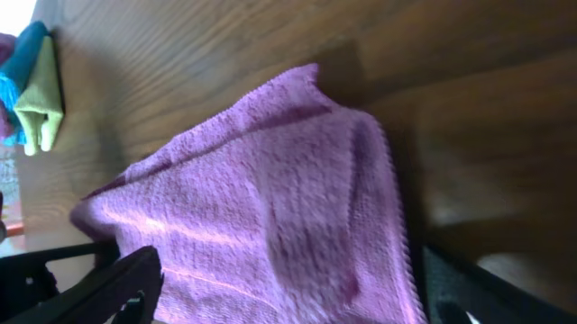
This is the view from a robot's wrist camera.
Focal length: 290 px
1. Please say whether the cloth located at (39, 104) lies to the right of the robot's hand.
nope
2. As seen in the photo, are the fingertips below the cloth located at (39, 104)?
yep
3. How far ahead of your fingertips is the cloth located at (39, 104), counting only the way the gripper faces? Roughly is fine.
29 cm
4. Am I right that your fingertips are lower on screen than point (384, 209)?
yep
